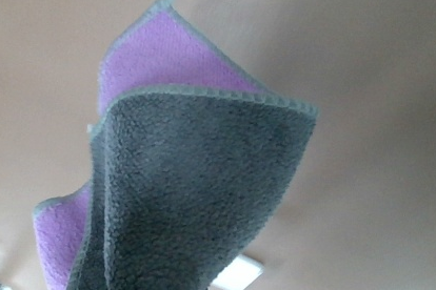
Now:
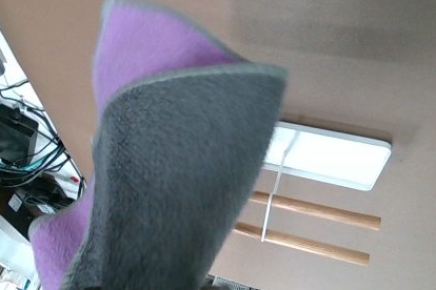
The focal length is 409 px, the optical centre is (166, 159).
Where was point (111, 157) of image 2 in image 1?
moved
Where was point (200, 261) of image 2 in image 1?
moved
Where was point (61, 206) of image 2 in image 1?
out of view
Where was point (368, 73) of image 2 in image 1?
hidden
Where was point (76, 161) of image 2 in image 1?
out of view
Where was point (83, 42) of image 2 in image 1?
[27, 122]
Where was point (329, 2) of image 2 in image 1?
hidden
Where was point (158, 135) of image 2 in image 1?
moved
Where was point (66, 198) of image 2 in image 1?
out of view
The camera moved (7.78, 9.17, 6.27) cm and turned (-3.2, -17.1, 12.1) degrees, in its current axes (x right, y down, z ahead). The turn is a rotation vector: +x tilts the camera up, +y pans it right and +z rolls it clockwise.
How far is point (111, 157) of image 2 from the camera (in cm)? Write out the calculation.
Same point in image 1: it moved, so can't triangulate
Depth ≈ 15.2 cm
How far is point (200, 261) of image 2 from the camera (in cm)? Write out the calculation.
Same point in image 1: it moved, so can't triangulate
Depth ≈ 14.3 cm
